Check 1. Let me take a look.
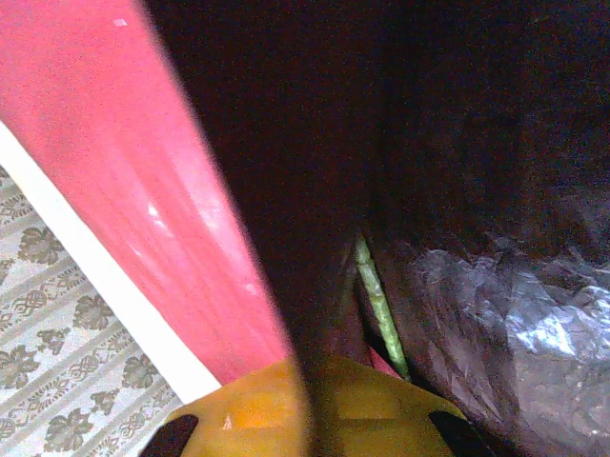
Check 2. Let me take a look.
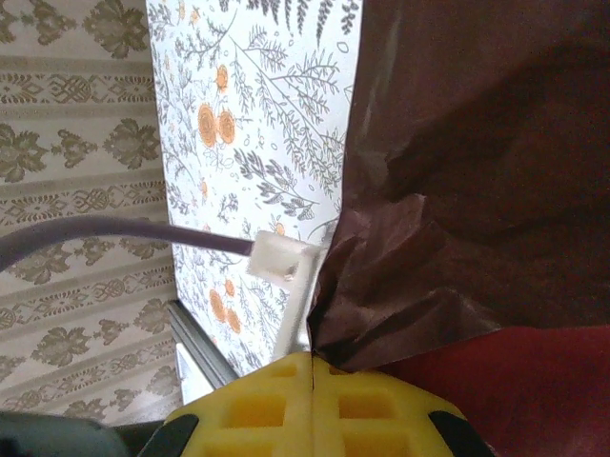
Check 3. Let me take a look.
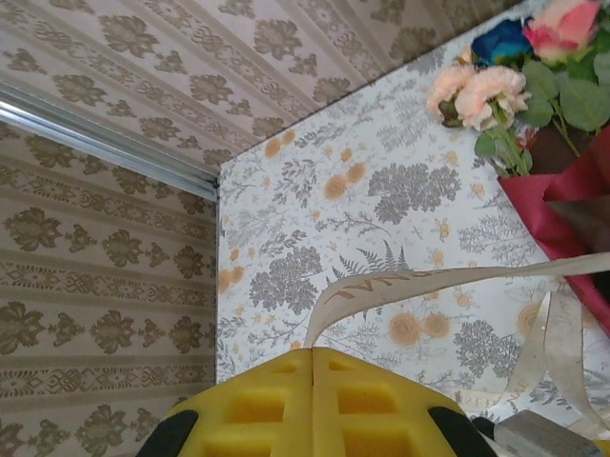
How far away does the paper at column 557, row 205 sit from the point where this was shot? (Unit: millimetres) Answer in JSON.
{"value_mm": 308}
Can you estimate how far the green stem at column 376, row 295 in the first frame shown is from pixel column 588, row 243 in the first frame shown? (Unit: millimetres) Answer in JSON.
{"value_mm": 68}
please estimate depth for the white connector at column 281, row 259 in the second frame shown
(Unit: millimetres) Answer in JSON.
{"value_mm": 149}
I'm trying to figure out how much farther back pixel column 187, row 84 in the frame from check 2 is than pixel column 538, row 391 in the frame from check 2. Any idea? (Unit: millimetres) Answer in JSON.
{"value_mm": 269}
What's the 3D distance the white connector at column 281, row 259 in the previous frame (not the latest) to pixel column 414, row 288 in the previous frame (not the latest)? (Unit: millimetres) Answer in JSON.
{"value_mm": 57}
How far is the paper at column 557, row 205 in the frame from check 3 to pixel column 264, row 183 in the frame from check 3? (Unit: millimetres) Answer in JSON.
{"value_mm": 483}
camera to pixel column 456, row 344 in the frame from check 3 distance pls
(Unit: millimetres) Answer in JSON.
{"value_mm": 420}
